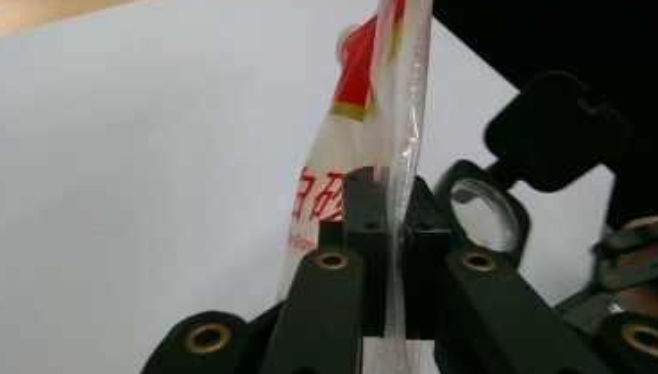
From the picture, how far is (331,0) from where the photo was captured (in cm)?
47.3

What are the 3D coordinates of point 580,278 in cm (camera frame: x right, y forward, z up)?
(26.3, 39.3, -9.5)

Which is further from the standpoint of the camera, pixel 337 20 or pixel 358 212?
pixel 337 20

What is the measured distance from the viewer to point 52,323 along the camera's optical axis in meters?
0.208

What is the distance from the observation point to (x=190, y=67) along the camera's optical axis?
337 millimetres

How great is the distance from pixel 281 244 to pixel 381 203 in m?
0.200

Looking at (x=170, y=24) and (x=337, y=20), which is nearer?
(x=170, y=24)

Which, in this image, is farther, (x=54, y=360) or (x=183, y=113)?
(x=183, y=113)

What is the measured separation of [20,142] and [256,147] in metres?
0.153

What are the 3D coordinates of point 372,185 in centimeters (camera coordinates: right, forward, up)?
(1.2, 10.5, 0.0)

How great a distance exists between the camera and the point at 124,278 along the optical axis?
0.762 ft

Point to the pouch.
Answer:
[371,95]

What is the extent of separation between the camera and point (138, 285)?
233 mm

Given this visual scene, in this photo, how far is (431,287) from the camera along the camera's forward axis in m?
0.082

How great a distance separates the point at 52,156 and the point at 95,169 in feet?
0.084

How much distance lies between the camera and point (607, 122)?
24.3 cm

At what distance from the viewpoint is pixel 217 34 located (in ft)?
1.212

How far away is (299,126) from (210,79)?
0.085 metres
